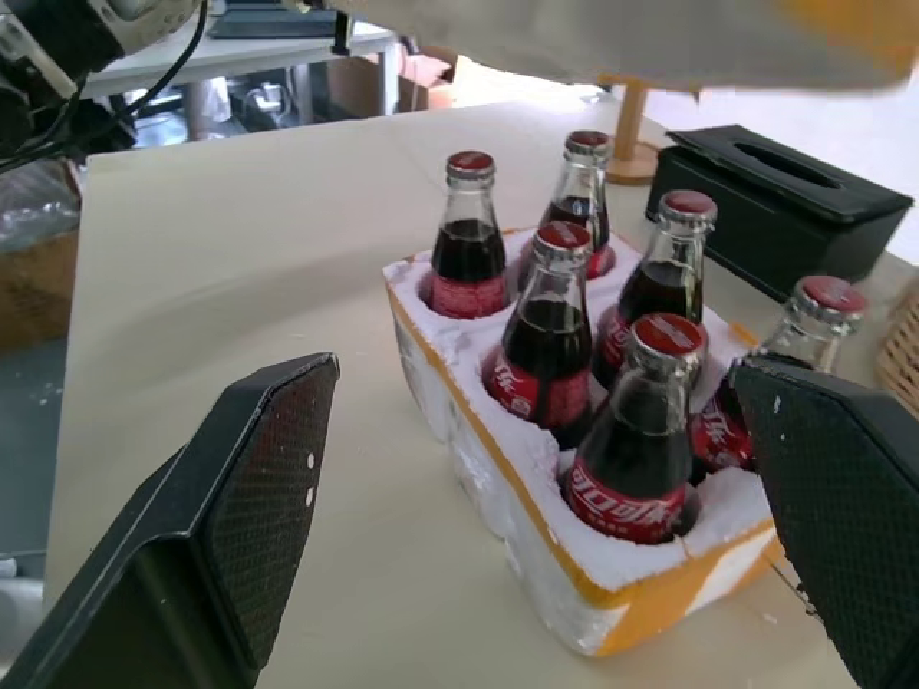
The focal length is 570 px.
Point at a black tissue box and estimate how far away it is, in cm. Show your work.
Pixel: (784, 193)
Edge pixels: (656, 171), (874, 262)
Apparent size = √((874 - 656)² + (262 - 171)²) = 236 px
True size ≈ 22.7 cm
Distance = focal length · true size / apparent size = 570 · 22.7 / 236 = 54.8 cm
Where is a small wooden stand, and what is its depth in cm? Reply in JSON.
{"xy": [628, 131], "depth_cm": 73.8}
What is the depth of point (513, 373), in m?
0.29
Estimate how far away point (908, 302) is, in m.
0.42
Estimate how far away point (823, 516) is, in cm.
7.6
